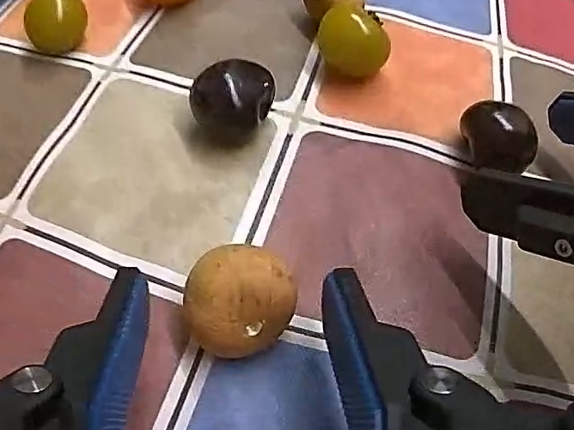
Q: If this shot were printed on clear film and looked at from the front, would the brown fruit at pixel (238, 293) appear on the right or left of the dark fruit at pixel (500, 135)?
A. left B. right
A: A
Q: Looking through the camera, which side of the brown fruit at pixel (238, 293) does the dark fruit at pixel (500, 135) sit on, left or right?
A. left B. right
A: B
